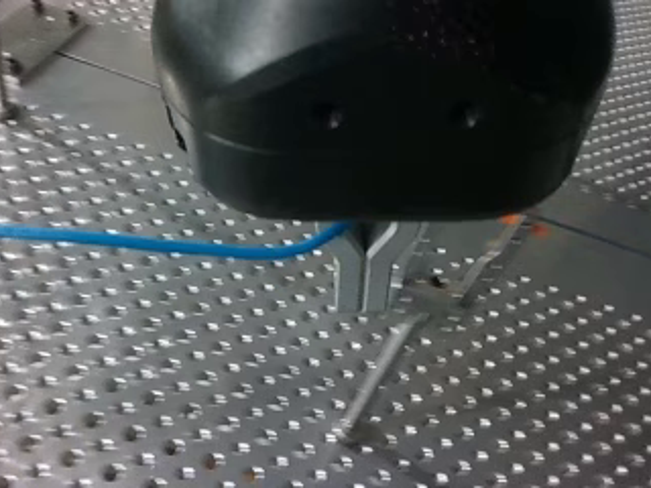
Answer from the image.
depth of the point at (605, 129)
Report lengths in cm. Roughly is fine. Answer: I'd say 58 cm.
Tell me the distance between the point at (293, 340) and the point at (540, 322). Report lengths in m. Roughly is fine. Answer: About 0.17 m.
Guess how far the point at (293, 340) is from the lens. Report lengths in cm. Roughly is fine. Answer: The depth is 35 cm.
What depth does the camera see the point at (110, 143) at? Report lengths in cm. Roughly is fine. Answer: The camera is 42 cm from the point at (110, 143).
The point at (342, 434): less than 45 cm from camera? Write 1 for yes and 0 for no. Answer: 1
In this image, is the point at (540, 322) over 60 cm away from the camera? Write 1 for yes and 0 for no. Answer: 0
